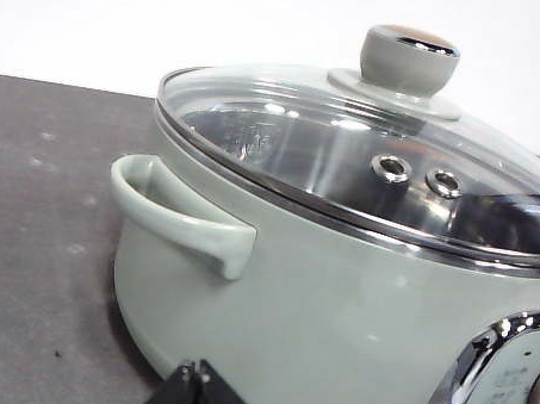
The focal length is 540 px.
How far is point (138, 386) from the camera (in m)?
0.30
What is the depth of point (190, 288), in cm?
24.9
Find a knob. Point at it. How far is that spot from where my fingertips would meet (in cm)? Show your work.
Where the fingertips would meet: at (194, 378), depth ~ 13.3 cm
Knob: at (404, 60), depth ~ 25.7 cm
Forward = object depth - fingertip depth = 25.7 - 13.3 = 12.4 cm
Right of the fingertips ~ 9.9 cm
Down from the fingertips ~ -12.5 cm
Total distance = sqrt(forward**2 + right**2 + down**2) = sqrt(12.4**2 + 9.9**2 + (-12.5)**2) = 20.2 cm
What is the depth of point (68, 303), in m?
0.34
